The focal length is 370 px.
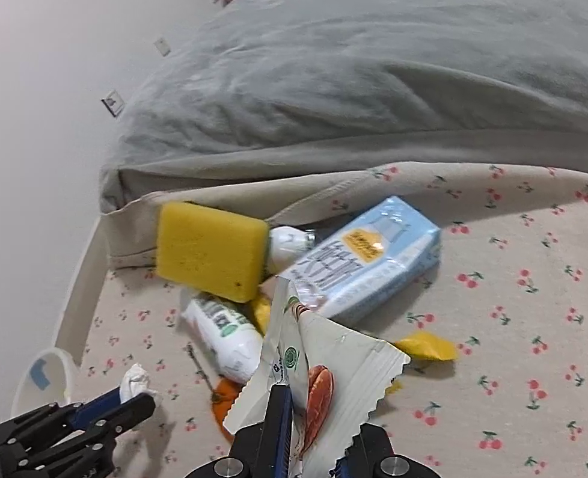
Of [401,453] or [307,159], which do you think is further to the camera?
[307,159]

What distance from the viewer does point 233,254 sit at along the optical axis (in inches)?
10.17

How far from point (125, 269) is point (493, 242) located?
37.6cm

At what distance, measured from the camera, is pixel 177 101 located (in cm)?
31.0

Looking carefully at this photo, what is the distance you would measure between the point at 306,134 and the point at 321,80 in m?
0.046

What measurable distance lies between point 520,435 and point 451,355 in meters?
0.068

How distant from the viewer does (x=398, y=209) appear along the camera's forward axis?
253 mm

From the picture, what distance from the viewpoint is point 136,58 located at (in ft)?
4.246

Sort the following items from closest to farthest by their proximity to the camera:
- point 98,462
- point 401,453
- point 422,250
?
1. point 98,462
2. point 401,453
3. point 422,250

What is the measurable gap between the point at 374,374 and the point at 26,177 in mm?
1049

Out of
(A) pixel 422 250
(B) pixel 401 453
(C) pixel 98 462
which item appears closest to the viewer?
(C) pixel 98 462

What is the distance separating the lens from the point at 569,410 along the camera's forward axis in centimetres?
15.7

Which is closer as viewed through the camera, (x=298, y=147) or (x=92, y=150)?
(x=298, y=147)

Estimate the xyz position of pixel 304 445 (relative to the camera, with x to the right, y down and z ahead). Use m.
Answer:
(0.002, 0.053, 0.085)

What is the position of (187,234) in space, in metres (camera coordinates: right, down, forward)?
(-0.079, -0.005, 0.269)

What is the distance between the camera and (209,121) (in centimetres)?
29.6

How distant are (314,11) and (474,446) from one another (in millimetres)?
463

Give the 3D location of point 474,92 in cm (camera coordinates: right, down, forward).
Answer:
(13.0, -11.3, 23.7)

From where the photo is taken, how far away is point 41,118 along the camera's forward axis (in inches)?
33.85

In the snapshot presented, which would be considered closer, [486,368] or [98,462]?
[98,462]

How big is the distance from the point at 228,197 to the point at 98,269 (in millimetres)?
864

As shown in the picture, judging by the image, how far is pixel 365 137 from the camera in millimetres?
275

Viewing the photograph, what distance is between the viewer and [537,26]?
0.252 meters
